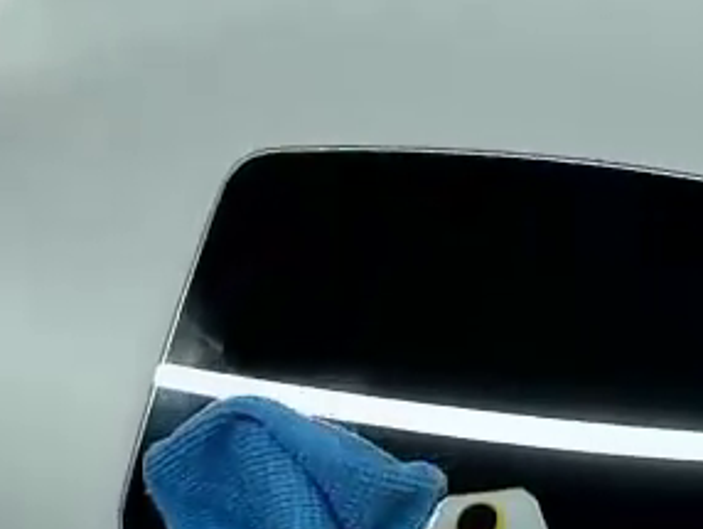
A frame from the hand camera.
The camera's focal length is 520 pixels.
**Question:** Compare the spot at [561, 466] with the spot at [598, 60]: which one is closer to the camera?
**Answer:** the spot at [561, 466]

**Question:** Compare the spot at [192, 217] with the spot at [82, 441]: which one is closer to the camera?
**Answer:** the spot at [82, 441]

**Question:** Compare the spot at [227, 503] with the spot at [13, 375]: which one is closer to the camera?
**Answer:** the spot at [227, 503]

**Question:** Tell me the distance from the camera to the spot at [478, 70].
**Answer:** 20.2 centimetres

